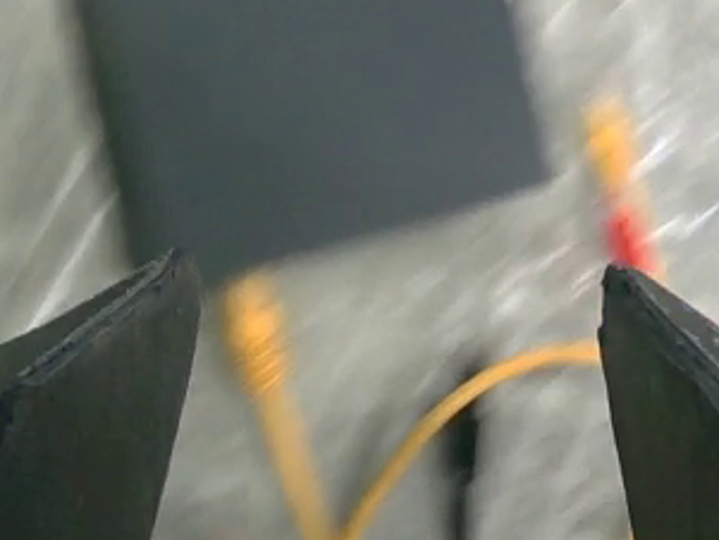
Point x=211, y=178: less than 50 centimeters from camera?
Yes.
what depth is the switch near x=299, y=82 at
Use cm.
26.7
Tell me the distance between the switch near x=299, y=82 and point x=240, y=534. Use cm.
13.0
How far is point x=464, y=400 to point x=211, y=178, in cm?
11.9
